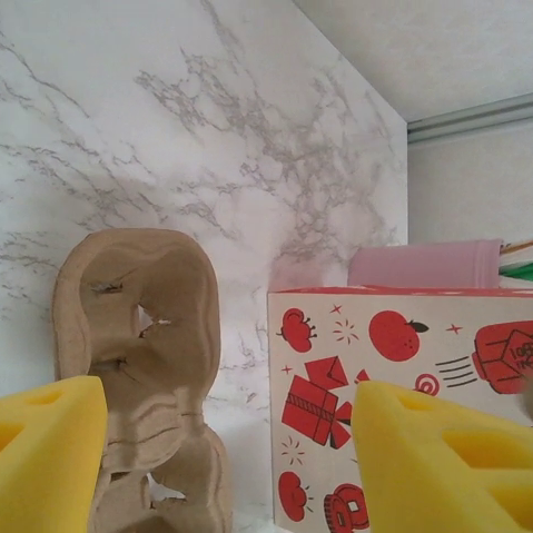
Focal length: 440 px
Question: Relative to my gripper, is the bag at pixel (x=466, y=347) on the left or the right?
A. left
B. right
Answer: B

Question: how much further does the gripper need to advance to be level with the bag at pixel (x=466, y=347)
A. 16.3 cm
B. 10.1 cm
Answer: A

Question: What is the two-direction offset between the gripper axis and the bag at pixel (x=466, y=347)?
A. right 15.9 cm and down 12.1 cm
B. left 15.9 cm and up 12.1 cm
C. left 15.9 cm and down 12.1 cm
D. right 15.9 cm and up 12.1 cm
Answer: A

